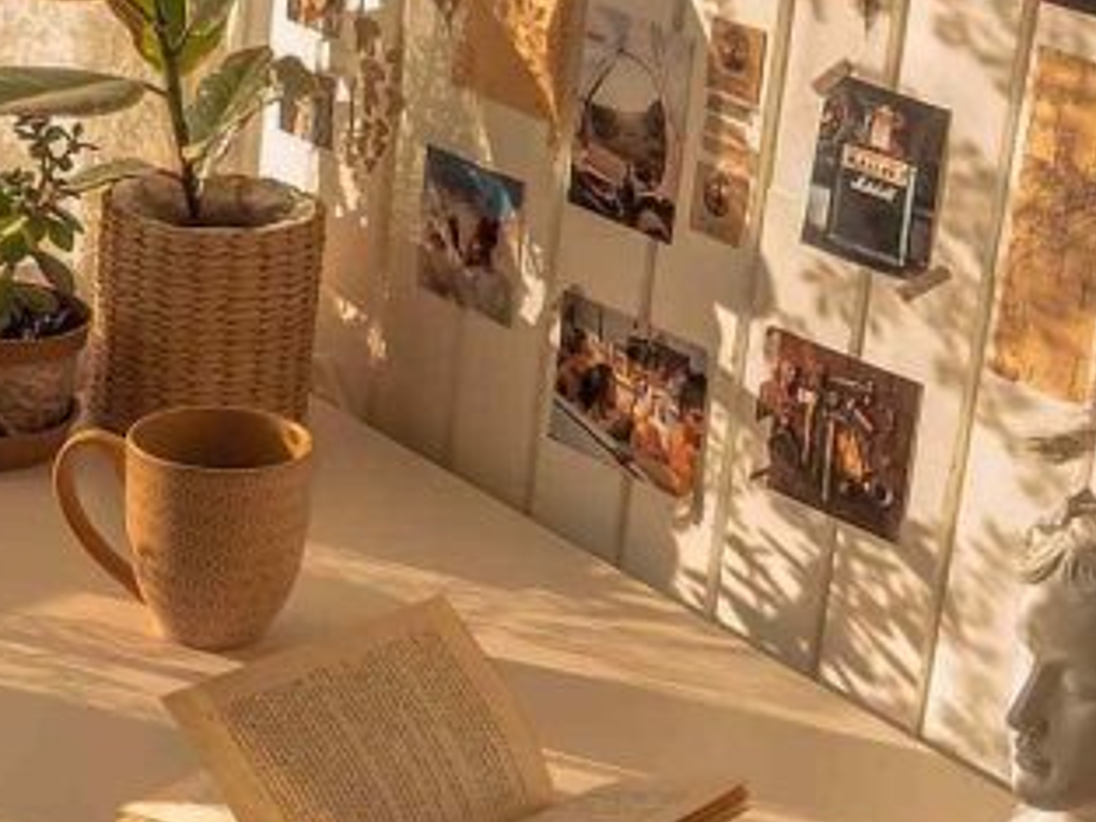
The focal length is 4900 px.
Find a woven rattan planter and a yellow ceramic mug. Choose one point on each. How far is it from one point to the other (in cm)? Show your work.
Woven rattan planter: pixel (208, 295), depth ≈ 239.5 cm
Yellow ceramic mug: pixel (201, 519), depth ≈ 219.3 cm
Offset in the image plane ≈ 10.9 cm
Depth offset = 239.5 − 219.3 = 20.2 cm
Total distance = √(offset in the image plane² + depth offset²) = √(10.9² + 20.2²) = 23.0 cm
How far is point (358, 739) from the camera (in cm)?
204.3
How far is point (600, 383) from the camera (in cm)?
239.8
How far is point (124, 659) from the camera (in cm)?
223.2
